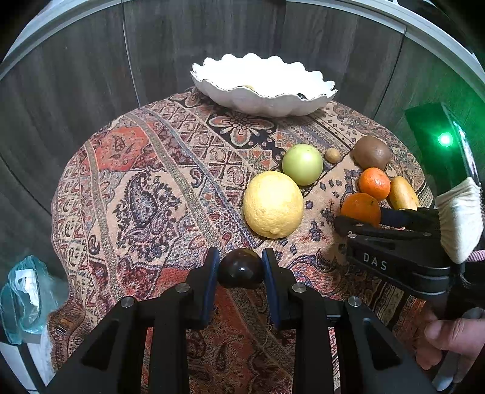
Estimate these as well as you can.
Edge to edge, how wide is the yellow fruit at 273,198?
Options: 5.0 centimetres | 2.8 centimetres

5.0 centimetres

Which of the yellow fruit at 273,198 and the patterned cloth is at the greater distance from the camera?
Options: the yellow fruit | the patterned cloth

the patterned cloth

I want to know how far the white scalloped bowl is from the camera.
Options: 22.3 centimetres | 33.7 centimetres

22.3 centimetres

